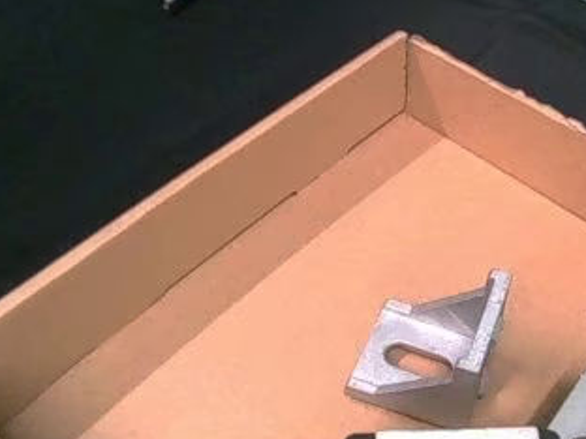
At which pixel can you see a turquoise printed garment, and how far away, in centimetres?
turquoise printed garment not found
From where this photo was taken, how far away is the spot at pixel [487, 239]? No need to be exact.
27 cm
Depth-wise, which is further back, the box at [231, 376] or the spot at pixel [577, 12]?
the spot at pixel [577, 12]
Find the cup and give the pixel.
no cup in view
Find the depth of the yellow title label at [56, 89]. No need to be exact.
no yellow title label in this image
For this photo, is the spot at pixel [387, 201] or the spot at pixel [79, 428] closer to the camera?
the spot at pixel [79, 428]
